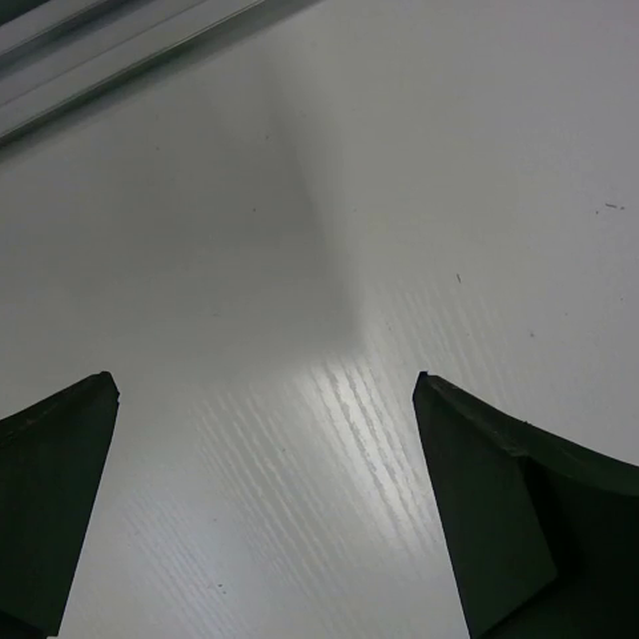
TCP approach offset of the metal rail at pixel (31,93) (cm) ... 11.2
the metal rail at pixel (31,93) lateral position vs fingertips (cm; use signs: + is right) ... -9.0
